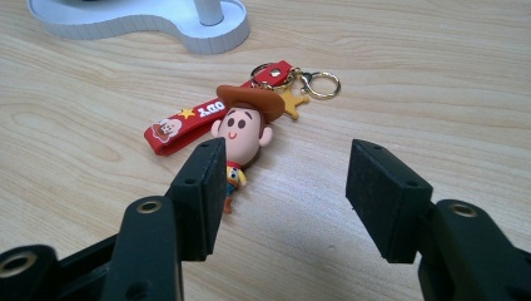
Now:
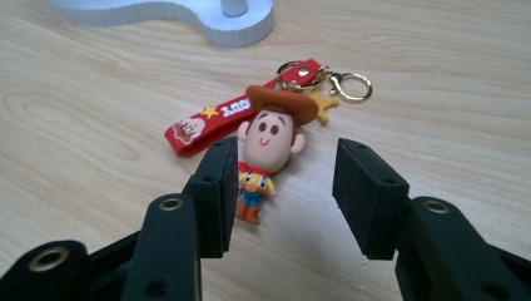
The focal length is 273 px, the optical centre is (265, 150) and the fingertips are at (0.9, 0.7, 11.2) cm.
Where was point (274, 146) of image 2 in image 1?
[242, 139]
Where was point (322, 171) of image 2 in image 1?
[293, 162]
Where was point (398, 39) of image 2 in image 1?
[366, 40]
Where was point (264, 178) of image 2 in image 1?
[235, 170]
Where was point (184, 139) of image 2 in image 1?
[162, 138]
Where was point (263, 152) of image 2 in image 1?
[232, 145]
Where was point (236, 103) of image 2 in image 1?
[212, 104]
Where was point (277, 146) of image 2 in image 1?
[245, 139]
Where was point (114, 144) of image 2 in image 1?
[98, 148]
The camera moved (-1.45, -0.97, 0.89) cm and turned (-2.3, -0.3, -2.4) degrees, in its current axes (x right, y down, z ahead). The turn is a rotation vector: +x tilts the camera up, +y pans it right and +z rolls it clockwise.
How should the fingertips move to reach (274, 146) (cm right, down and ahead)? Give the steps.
Same point in image 1: (242, 139)
Lens distortion: small
With the camera's turn undone = (242, 139) rotated by (2.3, 0.3, 2.4) degrees = (244, 127)
Parallax in x = 244 - 274 = -30 px
Pixels from centre = 244 - 265 = -21 px
Depth = (focal length · move right - pixels from centre · move ahead) / parallax = (273 · (-1.45) - (-21) · 0.89) / (-30) = (-395.85 - (-18.69)) / (-30) = -377.16 / (-30) = 12.6 cm
Right of the camera = (x - centre x) · depth / focal length = (274 - 265) · 12.6 / 273 = 0.4 cm
Down from the camera = (y - centre y) · depth / focal length = (146 - 150) · 12.6 / 273 = -0.2 cm
Offset = (right, down, depth) - fingertips = (0.4, -0.2, 12.6) - (0.9, 0.7, 11.2) = (-0.5, -0.9, 1.4) cm
Is that point where the fingertips would close? no
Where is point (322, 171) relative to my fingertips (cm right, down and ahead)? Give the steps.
Same point in image 1: (293, 162)
Lens distortion: small
With the camera's turn undone = (293, 162) rotated by (2.3, 0.3, 2.4) degrees = (294, 152)
Parallax in x = 294 - 322 = -28 px
Pixels from centre = 294 - 265 = 29 px
Depth = (focal length · move right - pixels from centre · move ahead) / parallax = (273 · (-1.45) - 29 · 0.89) / (-28) = (-395.85 - 25.81) / (-28) = -421.66 / (-28) = 15.1 cm
Right of the camera = (x - centre x) · depth / focal length = (322 - 265) · 15.1 / 273 = 3.2 cm
Down from the camera = (y - centre y) · depth / focal length = (171 - 150) · 15.1 / 273 = 1.2 cm
Offset = (right, down, depth) - fingertips = (3.2, 1.2, 15.1) - (0.9, 0.7, 11.2) = (2.3, 0.5, 3.9) cm
Is that point where the fingertips would close? no
